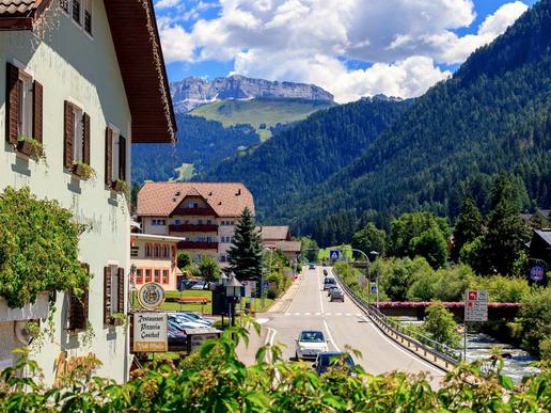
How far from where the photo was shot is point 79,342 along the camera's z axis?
1509cm

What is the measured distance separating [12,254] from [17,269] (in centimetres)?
33

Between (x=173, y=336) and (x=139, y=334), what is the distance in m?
23.4

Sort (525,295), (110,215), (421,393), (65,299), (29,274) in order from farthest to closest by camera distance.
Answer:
(525,295) > (110,215) > (65,299) > (29,274) > (421,393)

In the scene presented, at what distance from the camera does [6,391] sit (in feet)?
17.3

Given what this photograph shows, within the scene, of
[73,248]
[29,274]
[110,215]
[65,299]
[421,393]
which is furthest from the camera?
[110,215]

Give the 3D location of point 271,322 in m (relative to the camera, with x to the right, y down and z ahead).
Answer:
(-0.29, 8.95, 64.96)

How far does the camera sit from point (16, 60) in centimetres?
1104

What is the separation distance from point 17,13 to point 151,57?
8.00 metres

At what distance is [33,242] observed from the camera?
33.0ft

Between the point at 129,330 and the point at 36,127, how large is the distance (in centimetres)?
828

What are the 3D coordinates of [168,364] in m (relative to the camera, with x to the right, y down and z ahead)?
(-0.68, 1.00, 5.35)

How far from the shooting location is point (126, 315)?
59.6 feet

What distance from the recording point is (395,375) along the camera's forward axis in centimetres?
515

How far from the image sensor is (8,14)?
952cm

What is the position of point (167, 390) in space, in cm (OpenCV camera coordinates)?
(-64, 108, 498)

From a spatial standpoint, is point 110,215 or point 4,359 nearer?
point 4,359

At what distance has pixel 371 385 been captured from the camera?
5085 mm

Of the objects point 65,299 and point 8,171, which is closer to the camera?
point 8,171

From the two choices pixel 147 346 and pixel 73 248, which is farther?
pixel 147 346

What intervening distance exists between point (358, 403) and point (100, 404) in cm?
155

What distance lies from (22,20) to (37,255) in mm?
2746

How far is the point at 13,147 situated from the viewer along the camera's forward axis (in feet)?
36.3
